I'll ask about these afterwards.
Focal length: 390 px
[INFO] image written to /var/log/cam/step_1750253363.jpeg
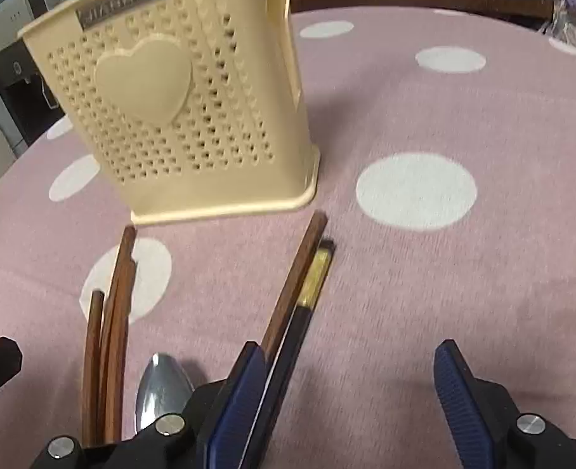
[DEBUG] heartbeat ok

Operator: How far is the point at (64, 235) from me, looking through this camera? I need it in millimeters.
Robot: 282 mm.
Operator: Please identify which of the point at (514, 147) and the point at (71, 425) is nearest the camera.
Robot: The point at (71, 425).
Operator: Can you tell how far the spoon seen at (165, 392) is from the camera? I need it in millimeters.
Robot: 149 mm.
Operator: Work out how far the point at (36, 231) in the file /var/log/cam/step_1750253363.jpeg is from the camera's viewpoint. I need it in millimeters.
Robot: 304 mm.
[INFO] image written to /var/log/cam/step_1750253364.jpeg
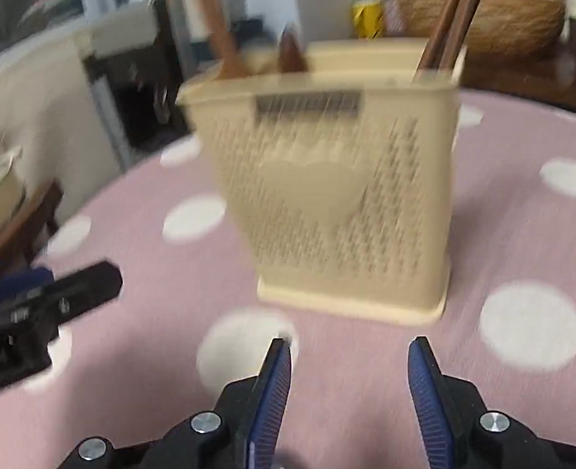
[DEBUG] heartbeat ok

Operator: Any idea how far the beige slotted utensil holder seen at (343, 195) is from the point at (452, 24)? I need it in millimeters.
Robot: 107 mm.
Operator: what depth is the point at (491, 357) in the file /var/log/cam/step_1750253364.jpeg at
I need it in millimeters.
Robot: 197 mm.
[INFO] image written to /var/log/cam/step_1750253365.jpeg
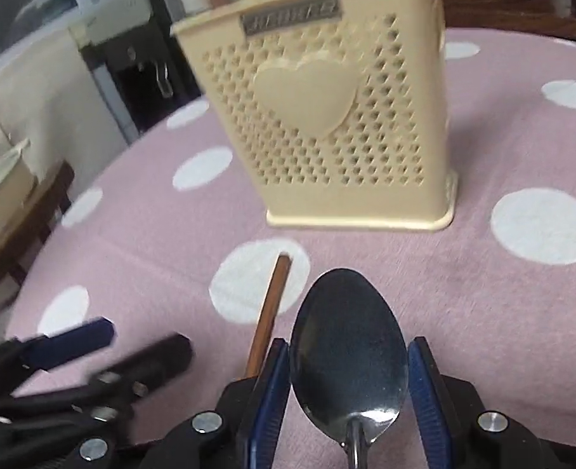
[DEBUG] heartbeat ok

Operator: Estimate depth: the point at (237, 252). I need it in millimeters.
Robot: 277 mm.
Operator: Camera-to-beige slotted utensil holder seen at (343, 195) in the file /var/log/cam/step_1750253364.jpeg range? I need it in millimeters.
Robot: 190 mm.
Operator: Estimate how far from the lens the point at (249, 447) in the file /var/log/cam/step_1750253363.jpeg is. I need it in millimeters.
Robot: 140 mm.
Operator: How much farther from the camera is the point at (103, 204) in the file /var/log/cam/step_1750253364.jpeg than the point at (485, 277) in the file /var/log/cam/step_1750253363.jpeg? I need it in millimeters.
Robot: 311 mm.
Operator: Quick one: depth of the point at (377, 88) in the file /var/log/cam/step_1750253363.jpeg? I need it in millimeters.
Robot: 315 mm.
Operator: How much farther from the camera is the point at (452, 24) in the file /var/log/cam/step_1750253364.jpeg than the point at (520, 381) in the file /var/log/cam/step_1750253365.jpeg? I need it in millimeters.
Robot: 22 mm.
